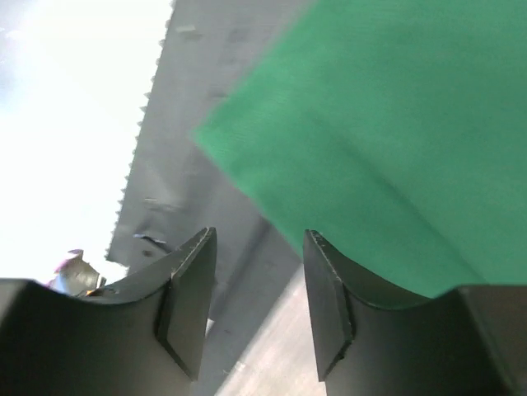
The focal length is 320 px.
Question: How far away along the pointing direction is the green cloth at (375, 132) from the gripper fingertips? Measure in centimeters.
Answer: 4.8

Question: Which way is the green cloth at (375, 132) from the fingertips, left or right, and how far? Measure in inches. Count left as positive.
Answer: -2.3

